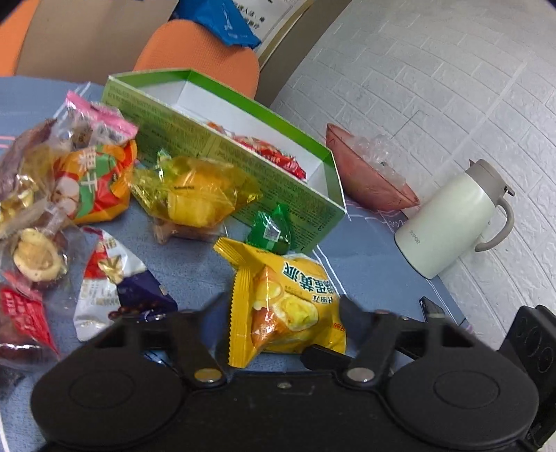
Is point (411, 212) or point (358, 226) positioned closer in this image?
point (358, 226)

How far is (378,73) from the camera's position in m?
0.642

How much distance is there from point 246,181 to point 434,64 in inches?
26.96

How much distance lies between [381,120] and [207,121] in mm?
502

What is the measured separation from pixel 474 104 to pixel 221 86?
0.575 m

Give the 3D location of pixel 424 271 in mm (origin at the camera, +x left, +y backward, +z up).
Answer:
(-266, -445, -62)

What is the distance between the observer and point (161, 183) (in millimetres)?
139

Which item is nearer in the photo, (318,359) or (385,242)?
(318,359)

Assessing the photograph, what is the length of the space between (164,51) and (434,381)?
0.698 metres

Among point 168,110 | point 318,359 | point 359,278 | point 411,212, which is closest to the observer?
point 318,359

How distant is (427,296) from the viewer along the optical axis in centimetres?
40.2

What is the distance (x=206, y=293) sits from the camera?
0.562ft

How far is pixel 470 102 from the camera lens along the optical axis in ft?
1.469

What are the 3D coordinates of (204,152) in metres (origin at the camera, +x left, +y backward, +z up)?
(0.071, -0.209, 0.075)

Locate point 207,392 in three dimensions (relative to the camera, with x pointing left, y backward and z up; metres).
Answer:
(0.019, -0.054, -0.038)

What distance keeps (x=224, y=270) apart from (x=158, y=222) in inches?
2.44

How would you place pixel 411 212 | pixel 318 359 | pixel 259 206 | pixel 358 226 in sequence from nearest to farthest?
pixel 318 359 < pixel 259 206 < pixel 358 226 < pixel 411 212

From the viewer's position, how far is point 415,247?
0.444 m

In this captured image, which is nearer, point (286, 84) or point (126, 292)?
point (126, 292)

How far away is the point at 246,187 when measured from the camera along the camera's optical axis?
0.717ft

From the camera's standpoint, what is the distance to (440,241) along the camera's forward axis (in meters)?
0.416

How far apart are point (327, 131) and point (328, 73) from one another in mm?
515

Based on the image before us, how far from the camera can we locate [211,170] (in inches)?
6.08
